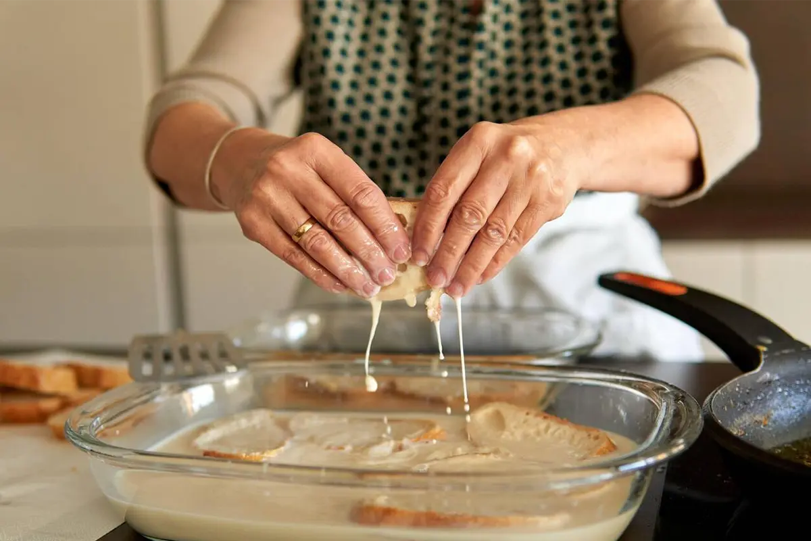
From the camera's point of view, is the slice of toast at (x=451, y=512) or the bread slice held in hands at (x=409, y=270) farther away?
The bread slice held in hands is further away.

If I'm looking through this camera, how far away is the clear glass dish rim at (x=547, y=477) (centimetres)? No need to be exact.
The depth is 59cm.

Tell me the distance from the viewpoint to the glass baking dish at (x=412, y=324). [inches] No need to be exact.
That's 41in.

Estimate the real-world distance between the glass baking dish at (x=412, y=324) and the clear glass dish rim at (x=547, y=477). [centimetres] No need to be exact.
Straight line: 45cm.

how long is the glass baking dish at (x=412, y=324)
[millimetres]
Somewhere around 309mm.

